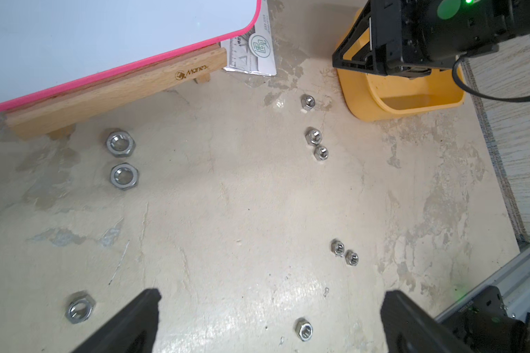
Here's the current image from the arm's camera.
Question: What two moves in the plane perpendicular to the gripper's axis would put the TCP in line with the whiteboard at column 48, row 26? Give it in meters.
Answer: left 0.159 meters; up 0.098 meters

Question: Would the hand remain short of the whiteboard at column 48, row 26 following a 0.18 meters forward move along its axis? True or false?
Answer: false

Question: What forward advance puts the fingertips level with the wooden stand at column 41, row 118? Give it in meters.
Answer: 0.114 meters

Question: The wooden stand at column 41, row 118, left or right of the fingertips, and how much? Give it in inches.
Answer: left 7.1 inches

